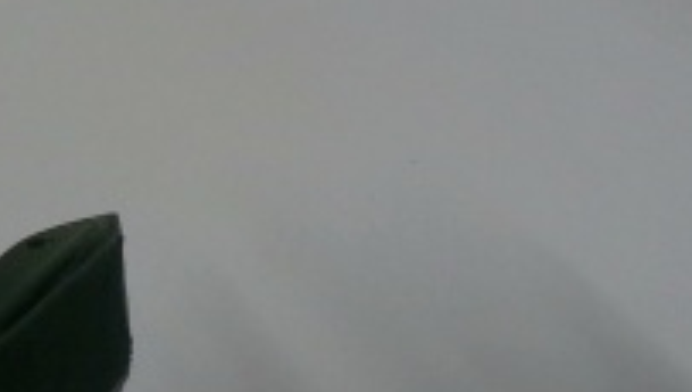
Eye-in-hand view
measured depth of the spot at pixel x=138, y=90 (millimetres): 228
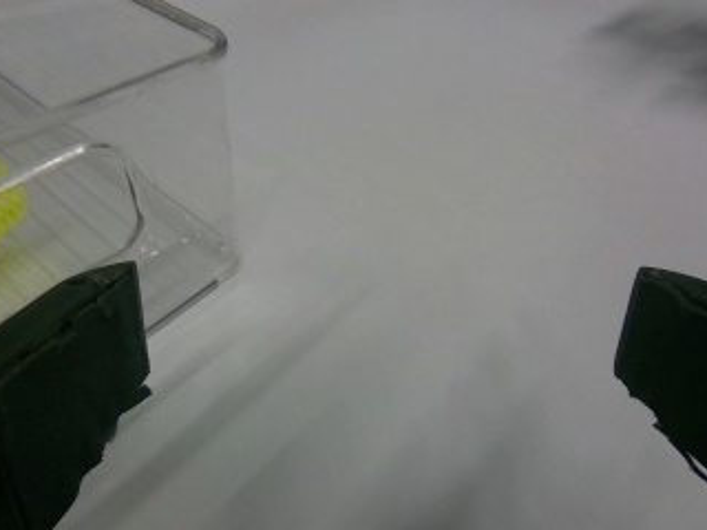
measured depth of the spot at pixel x=597, y=51 (millimetres): 327
